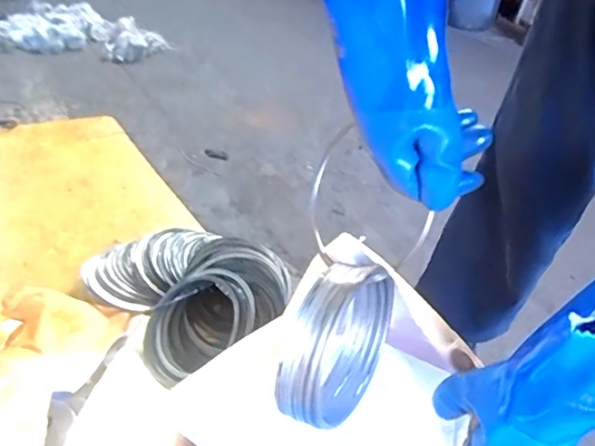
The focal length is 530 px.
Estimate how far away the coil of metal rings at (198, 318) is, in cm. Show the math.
Edges: (143, 361), (286, 265)
Actual size ≈ 29.6 cm
Apparent size = √((286 - 143)² + (361 - 265)²) = 172 px
Distance = focal length × actual size / apparent size = 530 × 29.6 / 172 = 91.2 cm
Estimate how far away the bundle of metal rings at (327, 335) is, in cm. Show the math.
Edges: (368, 264), (313, 427)
Actual size ≈ 15.7 cm
Apparent size = √((368 - 313)² + (427 - 264)²) = 172 px
Distance = focal length × actual size / apparent size = 530 × 15.7 / 172 = 48.4 cm
